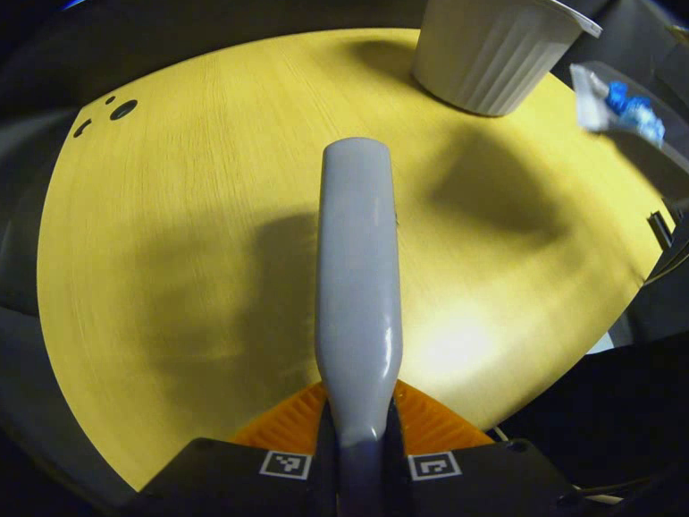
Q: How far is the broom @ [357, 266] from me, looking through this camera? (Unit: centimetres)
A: about 11.1 centimetres
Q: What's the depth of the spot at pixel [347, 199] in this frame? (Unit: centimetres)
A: about 12.0 centimetres
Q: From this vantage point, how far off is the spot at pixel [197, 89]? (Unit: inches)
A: about 11.1 inches
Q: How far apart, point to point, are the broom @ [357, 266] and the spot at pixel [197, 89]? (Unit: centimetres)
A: about 37.0 centimetres
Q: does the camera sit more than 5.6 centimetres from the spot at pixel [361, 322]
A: yes
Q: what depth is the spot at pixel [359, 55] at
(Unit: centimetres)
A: about 32.5 centimetres
